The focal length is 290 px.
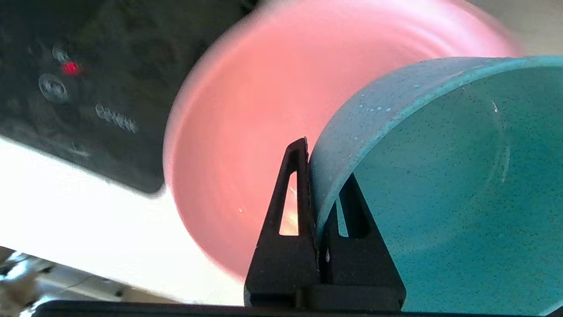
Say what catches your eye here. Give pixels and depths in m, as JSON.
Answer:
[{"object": "salmon-pink plate", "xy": [241, 132], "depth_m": 0.191}, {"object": "bowl", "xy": [440, 176], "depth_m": 0.170}]

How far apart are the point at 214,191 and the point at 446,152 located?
15.0cm

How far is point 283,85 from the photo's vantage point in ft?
0.576

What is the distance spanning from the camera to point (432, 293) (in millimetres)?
165

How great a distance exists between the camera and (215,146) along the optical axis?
192mm

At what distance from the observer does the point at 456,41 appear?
6.55 inches

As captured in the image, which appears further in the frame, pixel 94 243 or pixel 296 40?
pixel 94 243

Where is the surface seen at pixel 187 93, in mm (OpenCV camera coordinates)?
(-60, -43, 177)

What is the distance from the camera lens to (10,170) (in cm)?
19.7

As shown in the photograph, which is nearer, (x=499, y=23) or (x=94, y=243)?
(x=499, y=23)

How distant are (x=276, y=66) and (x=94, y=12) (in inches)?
4.13

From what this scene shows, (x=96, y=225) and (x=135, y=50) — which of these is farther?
(x=96, y=225)

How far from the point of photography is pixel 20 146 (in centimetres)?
19.0

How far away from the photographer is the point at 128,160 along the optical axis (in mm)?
200

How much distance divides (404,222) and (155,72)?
0.181 meters

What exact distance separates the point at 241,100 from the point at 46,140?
0.443ft

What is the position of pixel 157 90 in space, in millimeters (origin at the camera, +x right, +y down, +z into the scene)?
(-78, -45, 178)

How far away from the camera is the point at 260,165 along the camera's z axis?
0.201 meters
